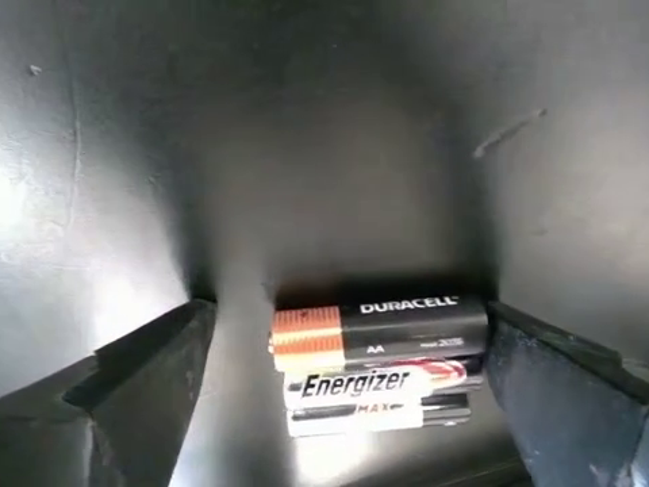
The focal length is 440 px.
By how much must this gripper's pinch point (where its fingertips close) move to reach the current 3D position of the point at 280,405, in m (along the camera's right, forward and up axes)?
(-0.017, 0.029, -0.032)

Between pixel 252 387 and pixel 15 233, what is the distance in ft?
0.251

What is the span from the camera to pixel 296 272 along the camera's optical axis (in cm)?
10.3

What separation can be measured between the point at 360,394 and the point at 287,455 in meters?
0.074

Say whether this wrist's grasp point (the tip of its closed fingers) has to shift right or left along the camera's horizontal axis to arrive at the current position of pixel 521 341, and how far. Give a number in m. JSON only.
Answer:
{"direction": "right", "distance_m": 0.035}

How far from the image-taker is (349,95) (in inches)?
3.04

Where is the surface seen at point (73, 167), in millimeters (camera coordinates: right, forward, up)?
(-48, 80, 15)

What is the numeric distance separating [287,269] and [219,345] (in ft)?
0.108

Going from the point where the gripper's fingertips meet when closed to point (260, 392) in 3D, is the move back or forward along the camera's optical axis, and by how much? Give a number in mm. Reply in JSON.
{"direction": "forward", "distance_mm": 24}

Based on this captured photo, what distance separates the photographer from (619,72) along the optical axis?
0.264 feet

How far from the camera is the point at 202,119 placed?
3.02 inches

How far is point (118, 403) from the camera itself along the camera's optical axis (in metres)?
0.062

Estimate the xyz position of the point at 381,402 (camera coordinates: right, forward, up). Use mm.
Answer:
(14, 108, -39)

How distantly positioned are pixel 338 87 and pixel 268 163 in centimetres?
1.9

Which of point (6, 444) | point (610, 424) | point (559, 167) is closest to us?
point (6, 444)

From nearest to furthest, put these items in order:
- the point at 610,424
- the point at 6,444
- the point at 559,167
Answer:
the point at 6,444 → the point at 610,424 → the point at 559,167

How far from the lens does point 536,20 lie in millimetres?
73

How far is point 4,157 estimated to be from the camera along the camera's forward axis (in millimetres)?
77

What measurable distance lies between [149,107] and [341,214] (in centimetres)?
4.3

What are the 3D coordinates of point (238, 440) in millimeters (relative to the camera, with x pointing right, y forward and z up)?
(-30, 150, -69)

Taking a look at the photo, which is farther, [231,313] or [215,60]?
[231,313]

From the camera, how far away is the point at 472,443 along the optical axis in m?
0.166

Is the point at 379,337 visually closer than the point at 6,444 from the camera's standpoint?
No

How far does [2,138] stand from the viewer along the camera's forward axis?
0.075 meters

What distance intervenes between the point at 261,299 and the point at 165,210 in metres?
0.033

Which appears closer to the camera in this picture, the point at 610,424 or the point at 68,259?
the point at 610,424

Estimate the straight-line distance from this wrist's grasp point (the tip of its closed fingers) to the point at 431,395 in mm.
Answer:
30
